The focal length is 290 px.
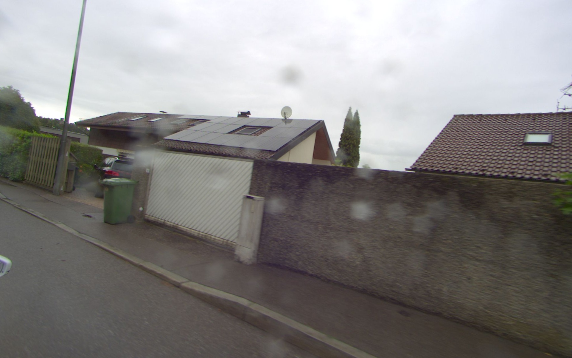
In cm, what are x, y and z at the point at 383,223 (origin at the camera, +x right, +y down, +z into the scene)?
(135, 49, 414)

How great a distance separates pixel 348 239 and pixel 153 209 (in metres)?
5.38

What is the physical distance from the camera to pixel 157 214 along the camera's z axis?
744cm

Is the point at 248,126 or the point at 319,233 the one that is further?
the point at 248,126

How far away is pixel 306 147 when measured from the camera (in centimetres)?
1755

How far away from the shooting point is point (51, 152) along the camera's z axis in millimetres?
10795

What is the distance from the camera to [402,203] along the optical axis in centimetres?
406

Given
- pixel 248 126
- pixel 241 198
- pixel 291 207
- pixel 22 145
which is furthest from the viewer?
pixel 248 126

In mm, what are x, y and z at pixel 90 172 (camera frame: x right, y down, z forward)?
(-10771, -740, 16075)

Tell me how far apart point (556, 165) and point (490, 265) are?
29.8 ft

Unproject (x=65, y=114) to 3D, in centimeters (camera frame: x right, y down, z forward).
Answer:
(-743, -233, 982)

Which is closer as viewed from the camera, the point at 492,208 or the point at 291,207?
the point at 492,208

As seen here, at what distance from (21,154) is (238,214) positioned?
38.8 ft

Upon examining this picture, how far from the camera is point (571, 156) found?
32.8ft

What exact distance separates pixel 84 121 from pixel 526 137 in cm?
3018

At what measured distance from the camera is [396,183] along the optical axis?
4.11 metres

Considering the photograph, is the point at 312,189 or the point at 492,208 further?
the point at 312,189

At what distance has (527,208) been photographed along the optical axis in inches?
131

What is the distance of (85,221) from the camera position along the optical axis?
277 inches

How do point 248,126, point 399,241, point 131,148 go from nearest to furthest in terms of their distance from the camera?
point 399,241 → point 248,126 → point 131,148

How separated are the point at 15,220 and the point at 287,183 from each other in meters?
6.19

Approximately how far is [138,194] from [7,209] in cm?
324

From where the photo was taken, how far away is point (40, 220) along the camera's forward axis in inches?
261
